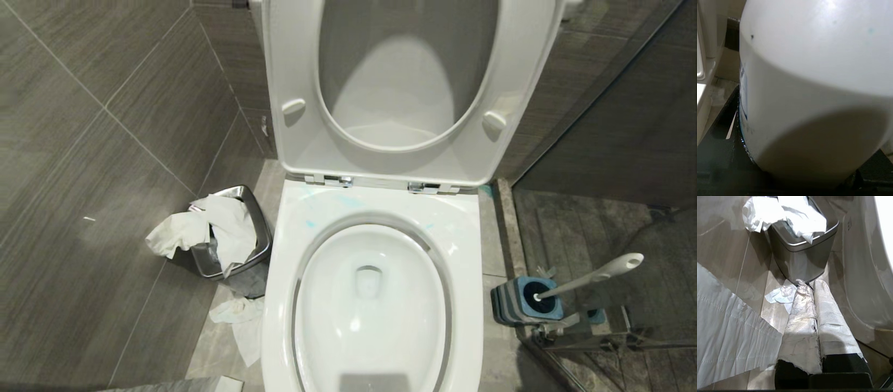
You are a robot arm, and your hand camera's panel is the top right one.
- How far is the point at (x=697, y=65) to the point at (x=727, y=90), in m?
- The distance is about 0.612 m.
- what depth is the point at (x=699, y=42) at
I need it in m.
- Depth: 0.367 m.
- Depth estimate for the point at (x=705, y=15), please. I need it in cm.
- Close to 35.6 cm.
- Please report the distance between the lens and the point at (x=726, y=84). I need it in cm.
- Maybe 101.7 cm.
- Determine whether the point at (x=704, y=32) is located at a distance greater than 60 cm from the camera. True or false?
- False
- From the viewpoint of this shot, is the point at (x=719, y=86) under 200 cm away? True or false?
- True
